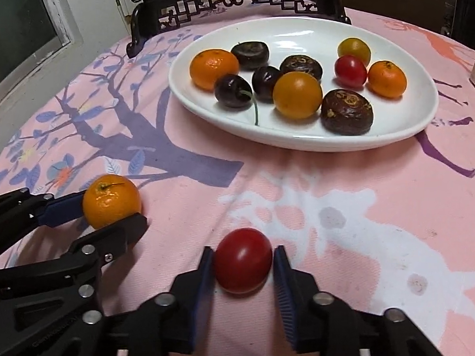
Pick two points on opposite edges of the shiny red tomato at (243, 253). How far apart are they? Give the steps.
Actual size ≈ 3.4 cm
Opposite edges: (243, 227), (243, 295)
Size in pixels = 295 - 227 = 68 px
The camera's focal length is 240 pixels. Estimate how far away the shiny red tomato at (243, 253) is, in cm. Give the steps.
Depth = focal length * actual size / size in pixels = 240 * 3.4 / 68 = 12.0 cm
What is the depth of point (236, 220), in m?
0.144
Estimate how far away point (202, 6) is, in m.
0.350
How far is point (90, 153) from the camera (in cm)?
20.6
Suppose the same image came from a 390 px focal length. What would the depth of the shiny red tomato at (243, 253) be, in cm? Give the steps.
Depth = focal length * actual size / size in pixels = 390 * 3.4 / 68 = 19.5 cm
